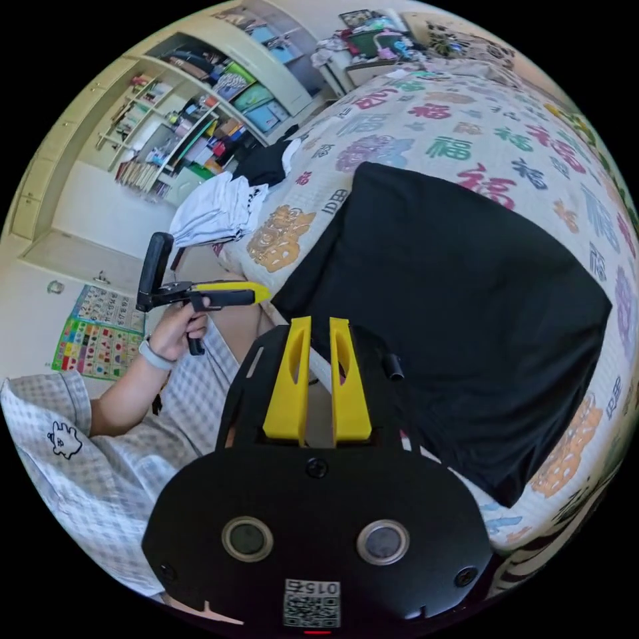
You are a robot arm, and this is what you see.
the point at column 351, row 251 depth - 10 inches
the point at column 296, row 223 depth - 14 inches
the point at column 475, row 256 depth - 7 inches
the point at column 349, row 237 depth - 11 inches
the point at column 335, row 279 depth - 11 inches
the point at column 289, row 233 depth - 14 inches
